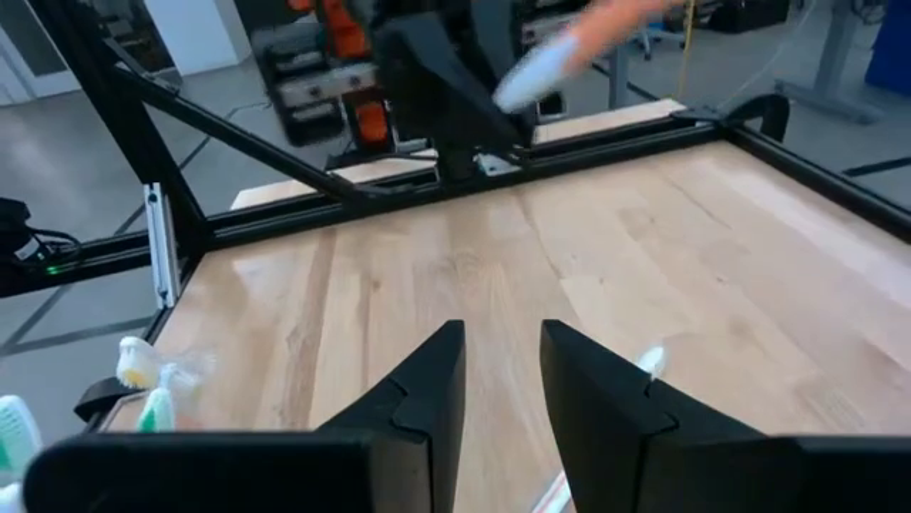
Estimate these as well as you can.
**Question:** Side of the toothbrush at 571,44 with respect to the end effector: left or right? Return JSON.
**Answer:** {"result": "right"}

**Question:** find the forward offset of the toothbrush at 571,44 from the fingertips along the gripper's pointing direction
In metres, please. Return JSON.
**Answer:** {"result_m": 0.073}

